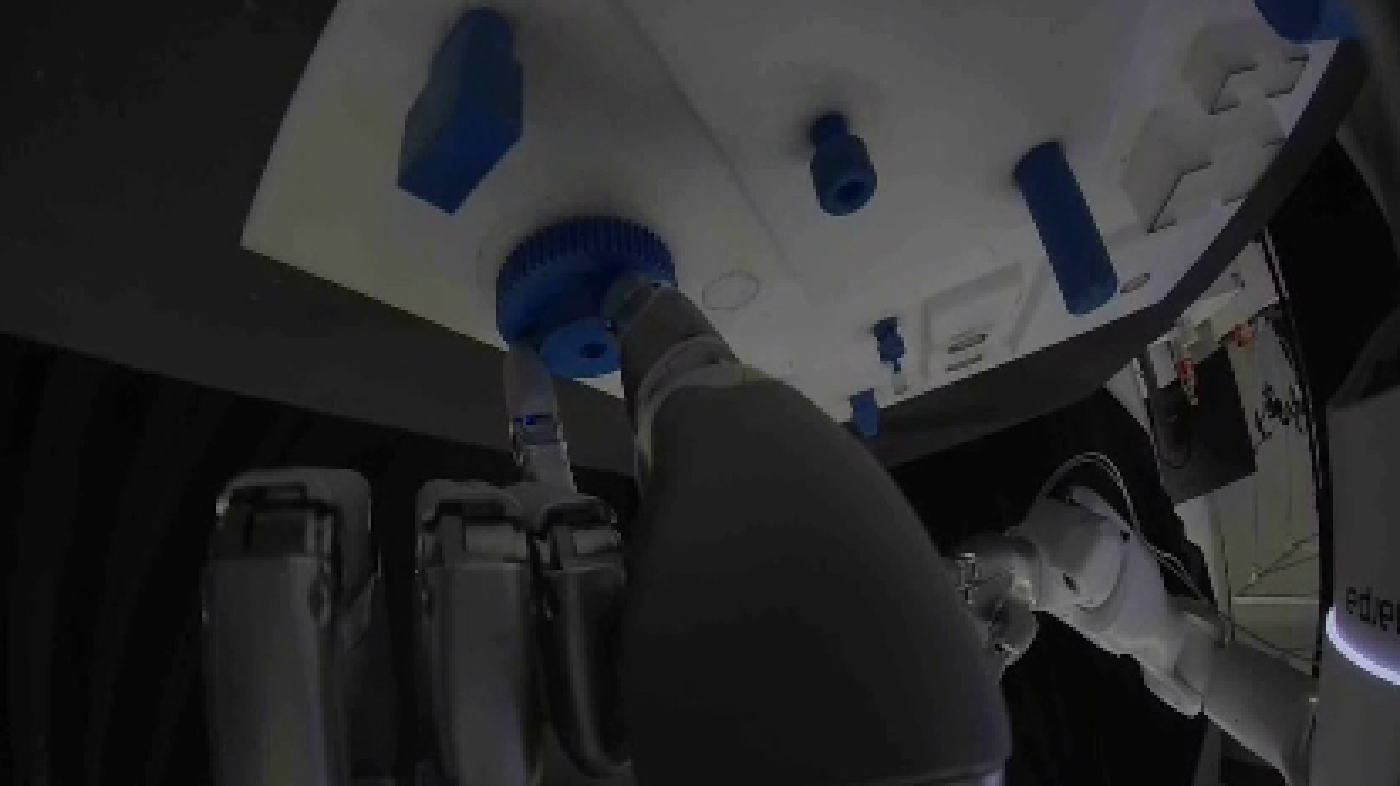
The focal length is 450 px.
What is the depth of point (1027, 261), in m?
0.166
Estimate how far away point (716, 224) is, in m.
0.133
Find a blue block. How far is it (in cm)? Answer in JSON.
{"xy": [463, 119], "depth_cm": 5.9}
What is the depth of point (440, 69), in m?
0.065
